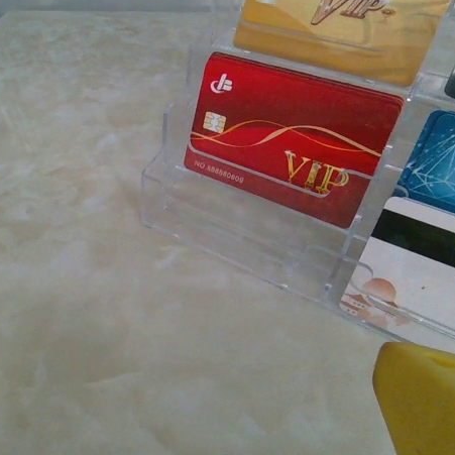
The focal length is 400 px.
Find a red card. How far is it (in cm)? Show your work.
Pixel: (286, 136)
Opposite edges: (195, 119), (376, 163)
Apparent span = √((376 − 195)² + (163 − 119)²) = 186 px
Actual span ≈ 8.1 cm
Depth = focal length × actual span ÷ apparent span = 400 × 8.1 ÷ 186 = 17.4 cm
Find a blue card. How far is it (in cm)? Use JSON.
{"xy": [452, 175], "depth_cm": 14.3}
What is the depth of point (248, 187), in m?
0.187
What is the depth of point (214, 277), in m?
0.191
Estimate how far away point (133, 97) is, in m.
0.302
